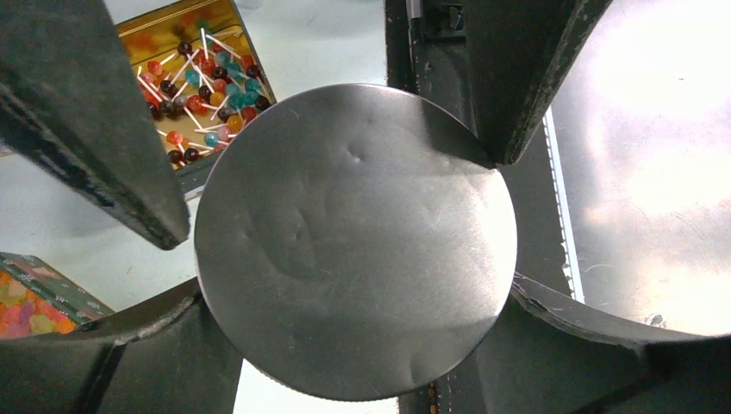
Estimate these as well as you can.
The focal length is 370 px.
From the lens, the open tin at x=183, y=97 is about 36.9 cm away.
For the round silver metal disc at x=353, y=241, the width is 8.0 cm.
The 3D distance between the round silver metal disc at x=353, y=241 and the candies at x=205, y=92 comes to 34.1 cm.
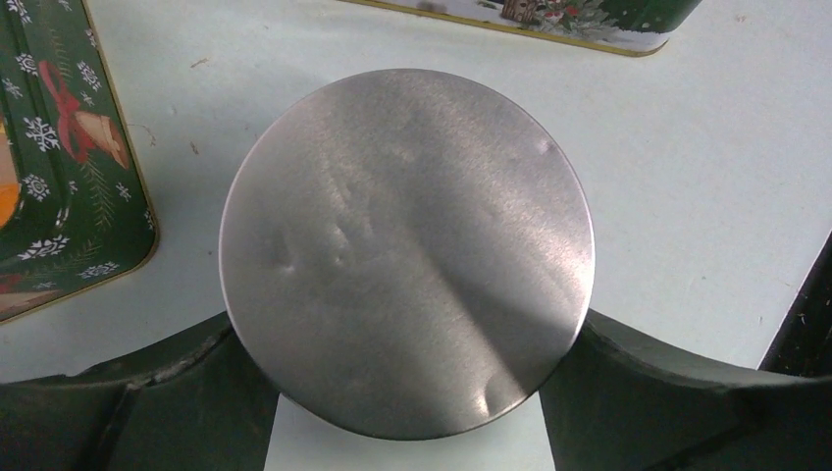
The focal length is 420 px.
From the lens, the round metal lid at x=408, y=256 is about 8.8 cm away.
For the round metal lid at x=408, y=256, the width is 7.9 cm.
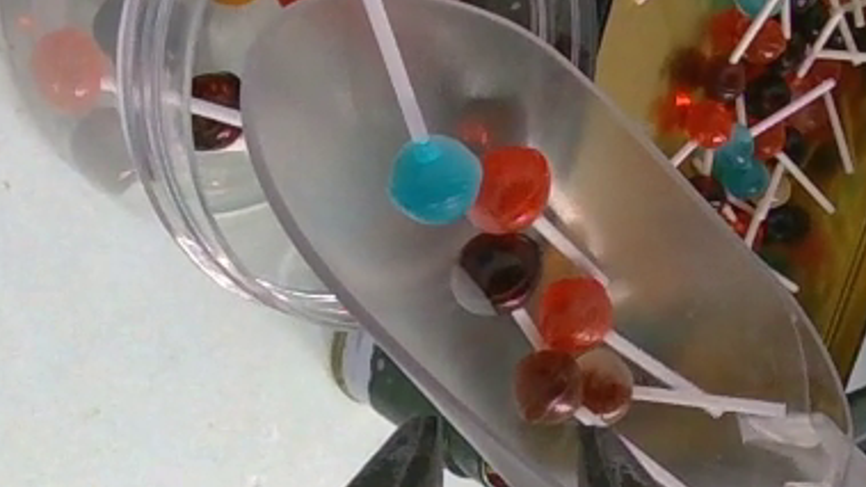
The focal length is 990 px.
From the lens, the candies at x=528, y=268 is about 15.7 cm away.
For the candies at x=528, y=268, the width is 1.2 cm.
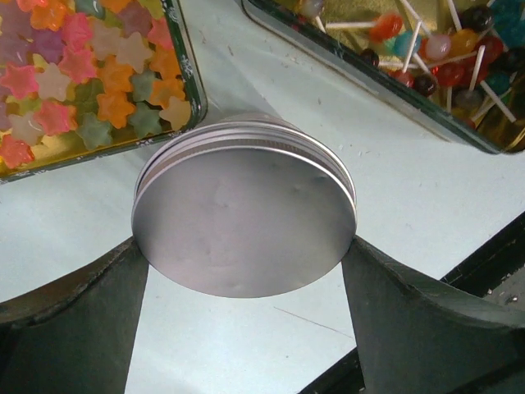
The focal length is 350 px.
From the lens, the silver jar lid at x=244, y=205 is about 11.5 cm away.
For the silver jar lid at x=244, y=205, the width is 7.3 cm.
